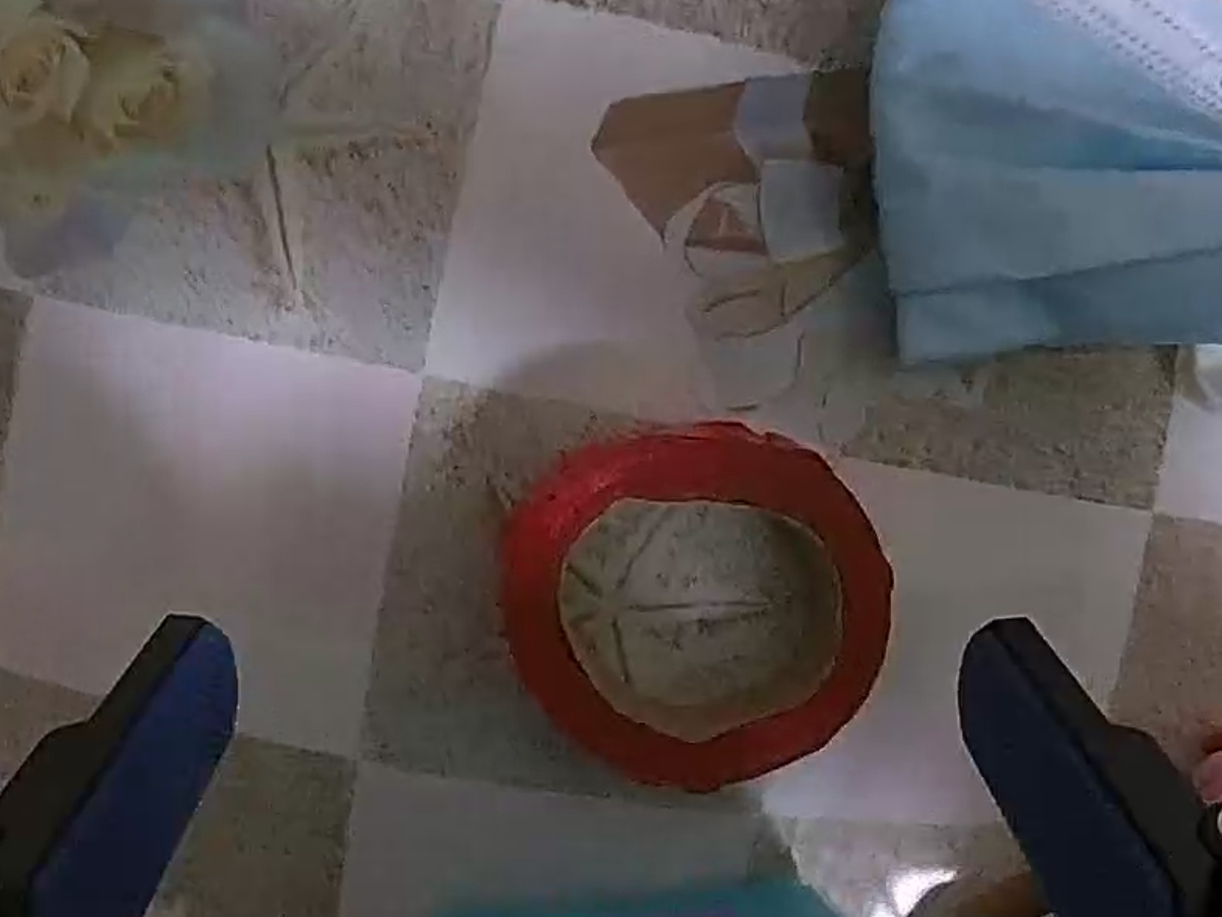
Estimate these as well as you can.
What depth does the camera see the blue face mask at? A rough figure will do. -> 5 inches
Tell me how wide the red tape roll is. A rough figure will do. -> 2 inches
